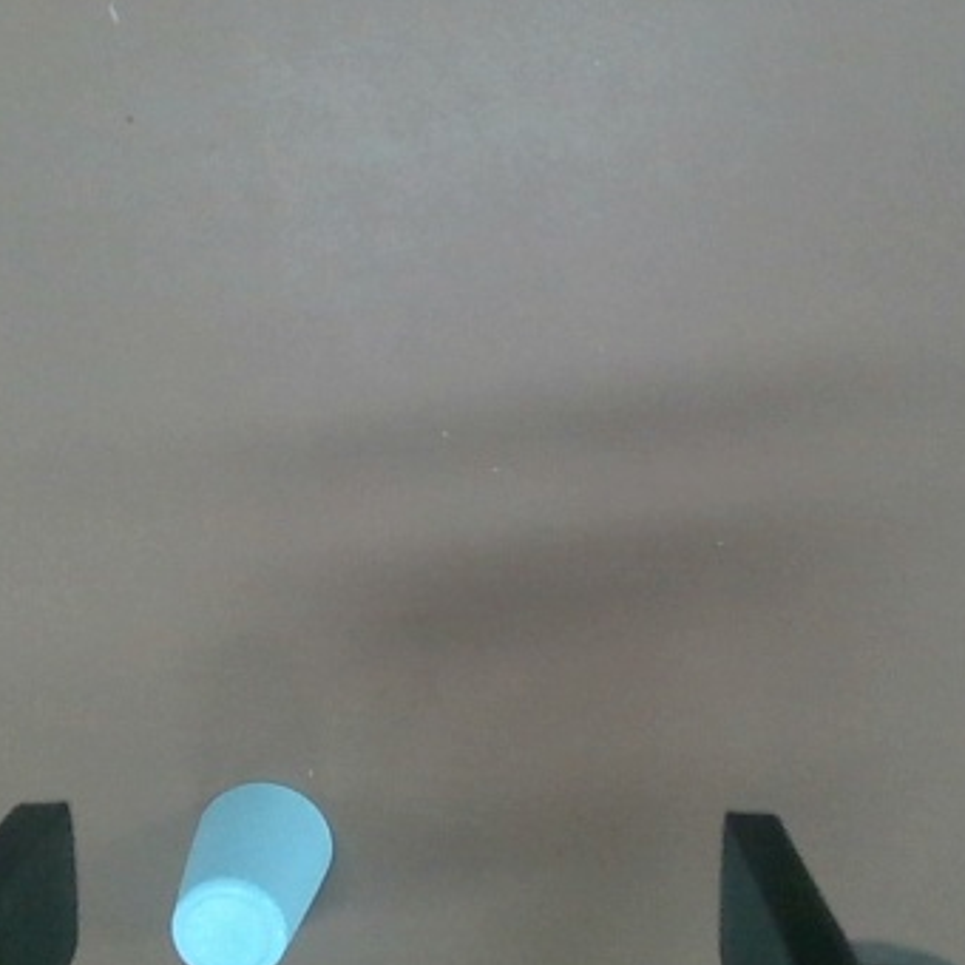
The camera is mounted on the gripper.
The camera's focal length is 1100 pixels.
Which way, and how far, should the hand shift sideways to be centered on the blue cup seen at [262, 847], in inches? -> 3.8 left
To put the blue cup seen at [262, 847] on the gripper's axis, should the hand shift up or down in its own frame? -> down
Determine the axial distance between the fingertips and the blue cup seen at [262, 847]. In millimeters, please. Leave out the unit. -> 374
